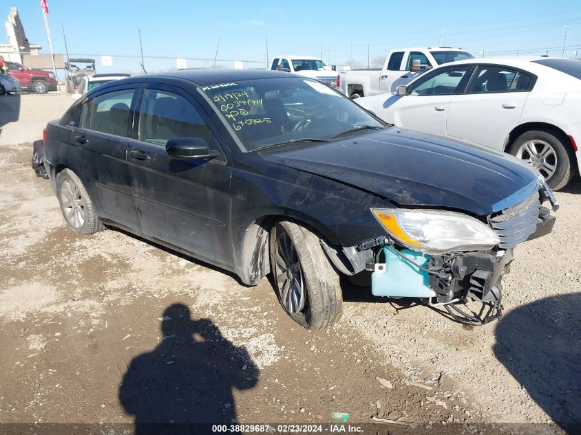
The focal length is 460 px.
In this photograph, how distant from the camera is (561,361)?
2786 mm

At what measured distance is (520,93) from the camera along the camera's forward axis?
239 inches

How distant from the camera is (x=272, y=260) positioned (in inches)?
133

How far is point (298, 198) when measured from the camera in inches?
111

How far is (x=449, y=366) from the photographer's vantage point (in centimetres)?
282

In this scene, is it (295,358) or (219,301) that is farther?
(219,301)

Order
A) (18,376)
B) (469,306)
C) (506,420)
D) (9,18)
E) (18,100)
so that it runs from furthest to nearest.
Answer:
(9,18), (18,100), (469,306), (18,376), (506,420)

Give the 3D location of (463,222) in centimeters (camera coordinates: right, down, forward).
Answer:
(95, 3, 253)

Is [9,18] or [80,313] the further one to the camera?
[9,18]

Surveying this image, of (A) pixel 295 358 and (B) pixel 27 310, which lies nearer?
(A) pixel 295 358

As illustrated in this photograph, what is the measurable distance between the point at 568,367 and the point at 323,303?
59.0 inches

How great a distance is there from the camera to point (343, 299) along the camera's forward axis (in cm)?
363

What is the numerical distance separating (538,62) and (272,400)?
19.4 ft

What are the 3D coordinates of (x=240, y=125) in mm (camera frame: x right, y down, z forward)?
(-366, -677, 3375)

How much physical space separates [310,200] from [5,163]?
8.99 m

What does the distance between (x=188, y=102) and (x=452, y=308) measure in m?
2.54

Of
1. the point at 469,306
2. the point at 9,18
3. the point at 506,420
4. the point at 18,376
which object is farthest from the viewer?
the point at 9,18

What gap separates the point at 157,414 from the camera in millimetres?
2536

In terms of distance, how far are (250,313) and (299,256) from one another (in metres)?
0.79

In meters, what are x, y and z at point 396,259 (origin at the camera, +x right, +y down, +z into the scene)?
(0.61, 0.24, 2.63)

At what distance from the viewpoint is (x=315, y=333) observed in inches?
126

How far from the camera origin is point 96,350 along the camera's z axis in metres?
3.13

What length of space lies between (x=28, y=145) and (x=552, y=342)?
12.1 metres
